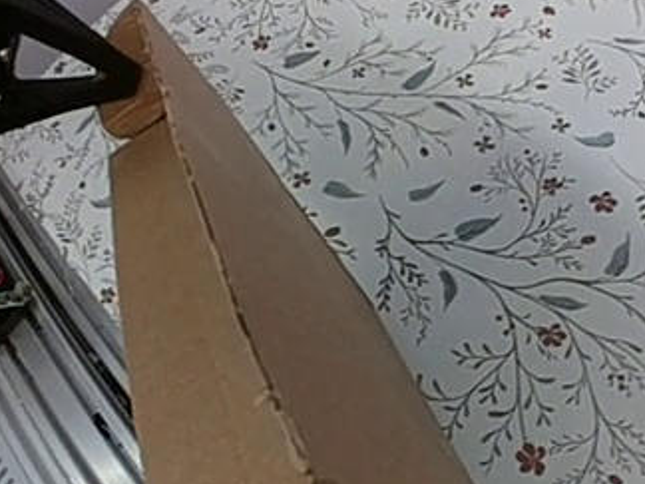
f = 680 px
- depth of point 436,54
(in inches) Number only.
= 20.1
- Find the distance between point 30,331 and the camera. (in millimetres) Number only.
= 517
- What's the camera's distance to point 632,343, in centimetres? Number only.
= 35.6
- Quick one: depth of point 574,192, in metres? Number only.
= 0.414
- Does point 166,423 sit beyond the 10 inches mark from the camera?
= no
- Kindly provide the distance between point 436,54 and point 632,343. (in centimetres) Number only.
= 27.1
